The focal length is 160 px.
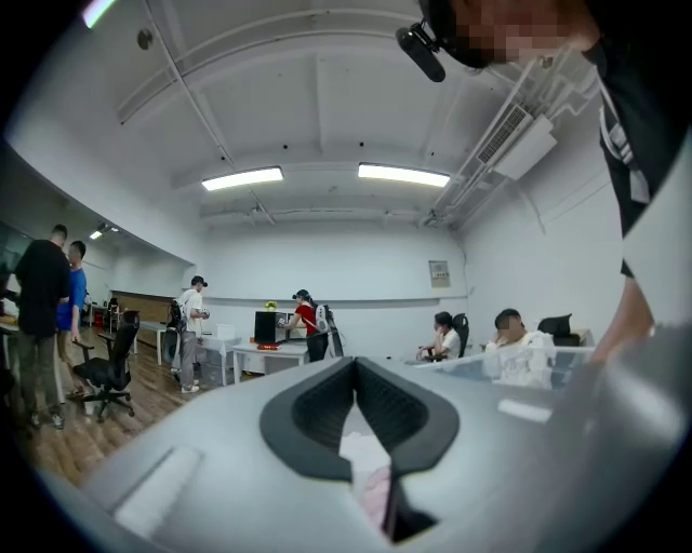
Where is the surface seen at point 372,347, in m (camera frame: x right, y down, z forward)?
(0.409, 1.229, 2.646)

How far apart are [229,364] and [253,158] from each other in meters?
3.36

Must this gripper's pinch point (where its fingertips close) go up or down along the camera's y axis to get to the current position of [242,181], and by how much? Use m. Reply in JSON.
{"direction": "up", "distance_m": 1.233}

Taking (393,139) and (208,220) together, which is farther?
(208,220)

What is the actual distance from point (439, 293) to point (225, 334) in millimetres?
3754

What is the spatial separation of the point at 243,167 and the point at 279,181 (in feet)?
1.98

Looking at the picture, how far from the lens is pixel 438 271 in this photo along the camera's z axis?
9.581ft

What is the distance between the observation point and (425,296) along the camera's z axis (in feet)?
9.21

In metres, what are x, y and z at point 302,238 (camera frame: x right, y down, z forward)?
(-0.877, -0.714, 2.977)

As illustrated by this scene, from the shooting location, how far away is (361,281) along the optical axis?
283.3cm

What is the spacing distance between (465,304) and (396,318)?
149.1 cm

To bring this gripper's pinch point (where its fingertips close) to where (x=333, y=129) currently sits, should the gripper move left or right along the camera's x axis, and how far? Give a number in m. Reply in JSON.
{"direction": "left", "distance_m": 0.196}

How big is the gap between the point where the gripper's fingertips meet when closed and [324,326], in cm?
198.3

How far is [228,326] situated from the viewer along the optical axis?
7.189 feet

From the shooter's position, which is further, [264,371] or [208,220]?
[208,220]

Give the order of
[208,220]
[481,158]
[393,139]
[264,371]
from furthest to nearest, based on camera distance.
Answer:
[208,220]
[264,371]
[393,139]
[481,158]

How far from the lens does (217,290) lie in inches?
106.81

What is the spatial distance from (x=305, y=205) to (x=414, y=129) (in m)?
2.04

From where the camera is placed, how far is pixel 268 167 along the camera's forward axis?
1566mm

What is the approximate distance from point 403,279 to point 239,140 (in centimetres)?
337.4

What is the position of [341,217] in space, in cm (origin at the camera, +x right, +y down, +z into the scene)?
(-14.3, -112.0, 302.4)

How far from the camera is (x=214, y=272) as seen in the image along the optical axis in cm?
277.9

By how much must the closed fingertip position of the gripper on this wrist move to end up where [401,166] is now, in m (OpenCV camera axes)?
(0.598, -1.303, 1.505)

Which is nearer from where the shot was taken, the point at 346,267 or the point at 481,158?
the point at 481,158

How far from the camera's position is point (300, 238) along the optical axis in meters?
2.98

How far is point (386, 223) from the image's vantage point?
293.3cm

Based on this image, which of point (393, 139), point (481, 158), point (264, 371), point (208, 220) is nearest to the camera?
point (481, 158)
